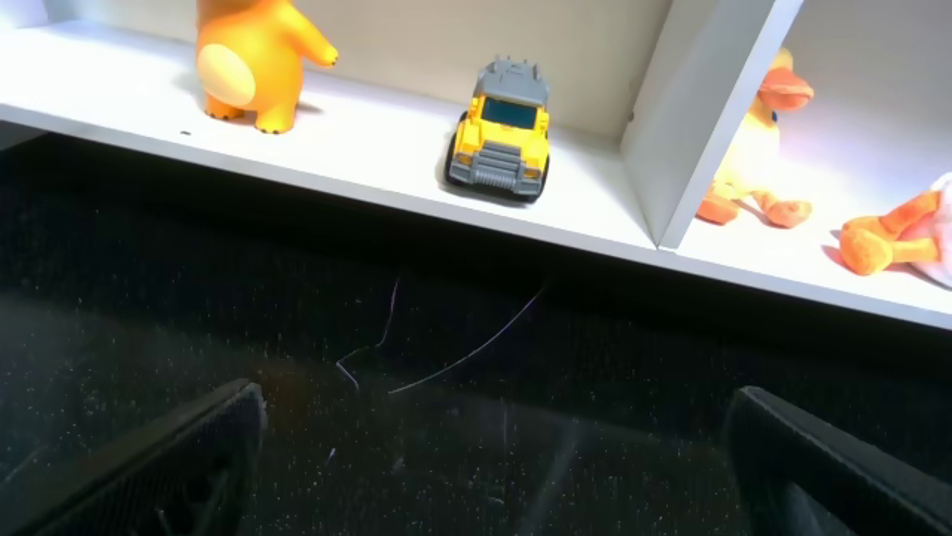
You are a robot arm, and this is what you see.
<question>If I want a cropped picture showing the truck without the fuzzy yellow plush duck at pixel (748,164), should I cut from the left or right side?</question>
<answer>right</answer>
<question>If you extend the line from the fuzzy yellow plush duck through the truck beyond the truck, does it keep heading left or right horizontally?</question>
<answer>left</answer>
